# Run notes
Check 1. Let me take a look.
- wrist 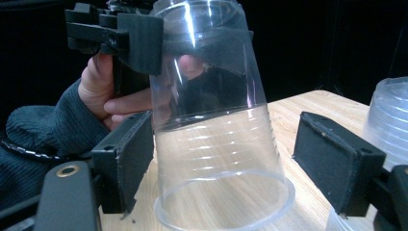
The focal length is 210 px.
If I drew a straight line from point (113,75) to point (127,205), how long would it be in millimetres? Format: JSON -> {"value_mm": 117}
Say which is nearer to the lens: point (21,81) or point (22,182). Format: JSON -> {"value": "point (22,182)"}
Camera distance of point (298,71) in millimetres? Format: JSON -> {"value_mm": 1223}
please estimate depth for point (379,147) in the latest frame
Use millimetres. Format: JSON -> {"value_mm": 121}
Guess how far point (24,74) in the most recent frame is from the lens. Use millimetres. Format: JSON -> {"value_mm": 849}
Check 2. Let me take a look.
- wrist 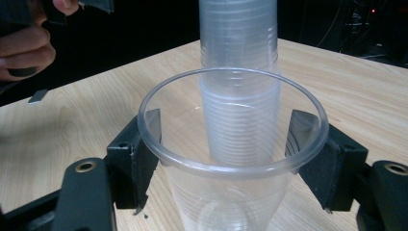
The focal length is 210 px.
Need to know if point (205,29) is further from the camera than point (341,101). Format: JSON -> {"value": false}
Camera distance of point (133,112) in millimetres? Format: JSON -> {"value_mm": 320}
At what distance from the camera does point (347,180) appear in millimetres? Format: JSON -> {"value_mm": 72}
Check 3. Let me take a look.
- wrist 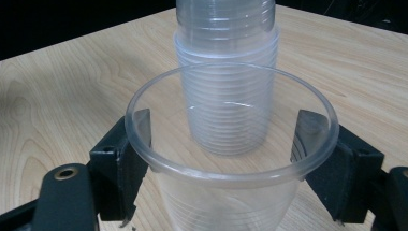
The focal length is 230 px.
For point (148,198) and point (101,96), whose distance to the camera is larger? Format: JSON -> {"value": "point (101,96)"}
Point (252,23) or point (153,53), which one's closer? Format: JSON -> {"value": "point (252,23)"}
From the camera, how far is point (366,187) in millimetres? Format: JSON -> {"value_mm": 73}
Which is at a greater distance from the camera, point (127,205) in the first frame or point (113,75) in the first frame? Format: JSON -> {"value": "point (113,75) in the first frame"}
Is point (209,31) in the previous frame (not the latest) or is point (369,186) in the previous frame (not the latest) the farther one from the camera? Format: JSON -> {"value": "point (209,31) in the previous frame (not the latest)"}
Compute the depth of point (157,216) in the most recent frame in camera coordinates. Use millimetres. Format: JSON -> {"value_mm": 160}
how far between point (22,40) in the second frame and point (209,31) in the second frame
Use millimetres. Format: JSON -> {"value_mm": 177}
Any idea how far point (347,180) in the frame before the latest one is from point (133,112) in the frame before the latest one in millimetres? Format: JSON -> {"value_mm": 295}
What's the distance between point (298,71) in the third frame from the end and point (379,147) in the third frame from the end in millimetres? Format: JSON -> {"value_mm": 1222}
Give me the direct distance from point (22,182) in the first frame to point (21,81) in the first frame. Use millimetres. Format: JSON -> {"value_mm": 878}
